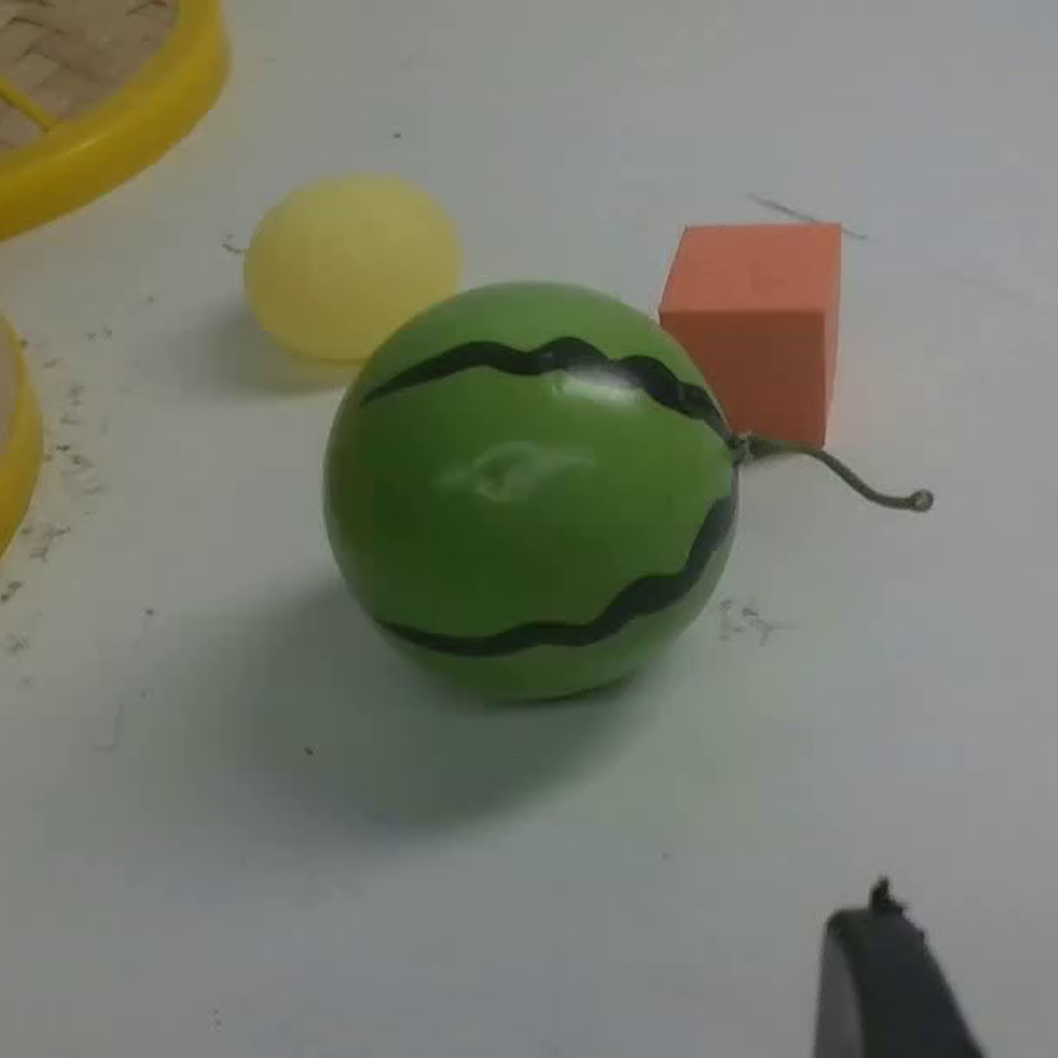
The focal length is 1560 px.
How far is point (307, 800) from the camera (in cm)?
29.7
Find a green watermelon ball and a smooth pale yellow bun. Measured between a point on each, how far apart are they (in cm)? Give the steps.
Green watermelon ball: at (527, 453), depth ≈ 25.6 cm
Smooth pale yellow bun: at (351, 252), depth ≈ 38.0 cm
Offset in the image plane ≈ 7.4 cm
Depth offset = 38.0 - 25.6 = 12.4 cm
Distance = √(offset in the image plane² + depth offset²) = √(7.4² + 12.4²) = 14.4 cm
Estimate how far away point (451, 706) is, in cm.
30.8
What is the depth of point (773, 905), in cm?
26.2
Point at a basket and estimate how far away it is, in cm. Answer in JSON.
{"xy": [45, 92], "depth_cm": 49.8}
